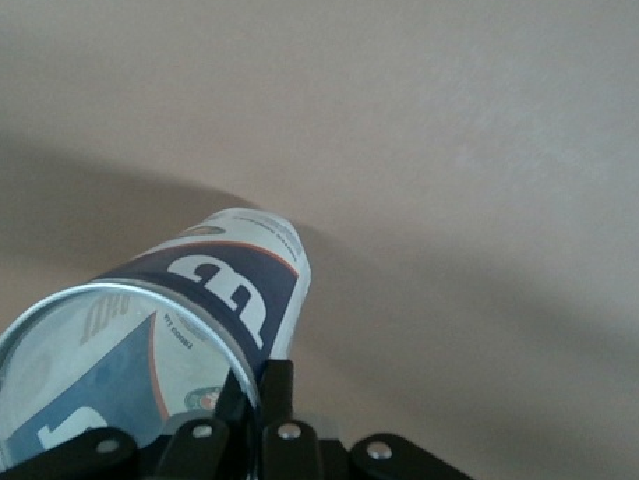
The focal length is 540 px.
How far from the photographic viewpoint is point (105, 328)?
0.605 ft

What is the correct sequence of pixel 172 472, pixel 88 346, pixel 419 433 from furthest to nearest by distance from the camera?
pixel 419 433
pixel 88 346
pixel 172 472

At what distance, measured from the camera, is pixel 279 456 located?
11.3 centimetres

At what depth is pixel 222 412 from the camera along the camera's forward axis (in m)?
0.134

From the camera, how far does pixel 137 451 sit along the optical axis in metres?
0.118

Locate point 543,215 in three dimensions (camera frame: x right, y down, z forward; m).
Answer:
(0.161, -0.018, 0.397)

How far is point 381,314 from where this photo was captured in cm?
39.9

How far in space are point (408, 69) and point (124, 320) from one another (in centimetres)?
24.7

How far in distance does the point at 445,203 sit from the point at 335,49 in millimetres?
130

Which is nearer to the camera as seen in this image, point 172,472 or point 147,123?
point 172,472

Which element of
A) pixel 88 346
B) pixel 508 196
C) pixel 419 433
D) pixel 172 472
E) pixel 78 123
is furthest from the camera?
pixel 419 433

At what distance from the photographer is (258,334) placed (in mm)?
153

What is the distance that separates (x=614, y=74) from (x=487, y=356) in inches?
8.73

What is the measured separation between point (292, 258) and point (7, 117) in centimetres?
21.6

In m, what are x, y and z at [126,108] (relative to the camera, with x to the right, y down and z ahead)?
(-0.122, -0.083, 0.331)

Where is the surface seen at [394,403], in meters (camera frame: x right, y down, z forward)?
(0.056, 0.124, 0.422)

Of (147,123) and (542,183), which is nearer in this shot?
(147,123)

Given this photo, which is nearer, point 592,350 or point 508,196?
point 508,196

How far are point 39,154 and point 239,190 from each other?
128 millimetres

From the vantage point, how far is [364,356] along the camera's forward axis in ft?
1.335

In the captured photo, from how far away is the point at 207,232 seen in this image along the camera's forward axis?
0.212 meters

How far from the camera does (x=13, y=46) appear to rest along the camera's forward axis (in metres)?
0.310

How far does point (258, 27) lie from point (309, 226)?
5.29 inches
